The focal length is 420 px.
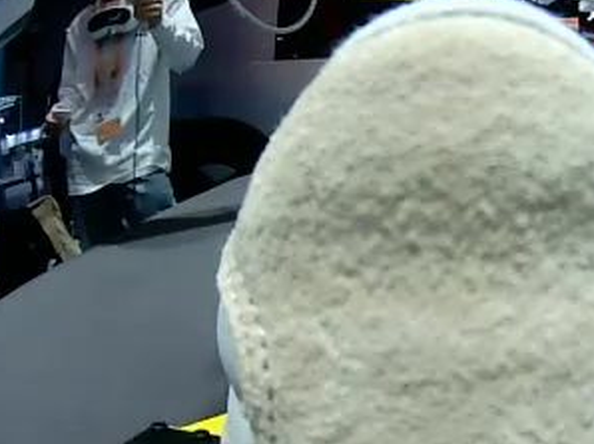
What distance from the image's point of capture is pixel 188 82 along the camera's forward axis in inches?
108.24

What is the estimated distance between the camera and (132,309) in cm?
28.6

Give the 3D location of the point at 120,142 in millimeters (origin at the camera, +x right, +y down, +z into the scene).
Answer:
(-556, -243, 1211)

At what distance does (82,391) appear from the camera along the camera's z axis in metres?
0.188

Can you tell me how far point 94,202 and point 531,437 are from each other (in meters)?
1.380

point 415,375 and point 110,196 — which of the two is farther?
point 110,196

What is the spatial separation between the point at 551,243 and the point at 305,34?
2.794m

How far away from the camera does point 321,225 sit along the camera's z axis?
0.165ft

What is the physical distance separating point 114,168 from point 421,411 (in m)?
1.328

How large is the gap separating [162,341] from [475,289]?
229mm

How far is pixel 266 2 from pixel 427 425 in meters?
2.898

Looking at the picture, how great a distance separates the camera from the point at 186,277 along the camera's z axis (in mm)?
344

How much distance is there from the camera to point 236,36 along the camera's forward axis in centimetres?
262.8

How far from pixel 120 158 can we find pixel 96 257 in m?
0.896

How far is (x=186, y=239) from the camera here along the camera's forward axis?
1.529 ft

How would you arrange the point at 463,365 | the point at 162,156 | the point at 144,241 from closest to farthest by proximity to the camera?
the point at 463,365
the point at 144,241
the point at 162,156

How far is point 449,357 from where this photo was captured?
0.042 m

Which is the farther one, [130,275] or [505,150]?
[130,275]

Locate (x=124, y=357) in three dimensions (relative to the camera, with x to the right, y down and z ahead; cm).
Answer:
(-10.4, 7.3, 22.2)

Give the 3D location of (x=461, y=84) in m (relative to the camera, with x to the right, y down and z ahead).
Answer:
(0.019, -0.017, 0.046)

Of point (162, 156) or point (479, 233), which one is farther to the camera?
point (162, 156)

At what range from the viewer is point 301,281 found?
5.1 centimetres

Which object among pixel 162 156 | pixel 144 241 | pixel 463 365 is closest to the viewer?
pixel 463 365
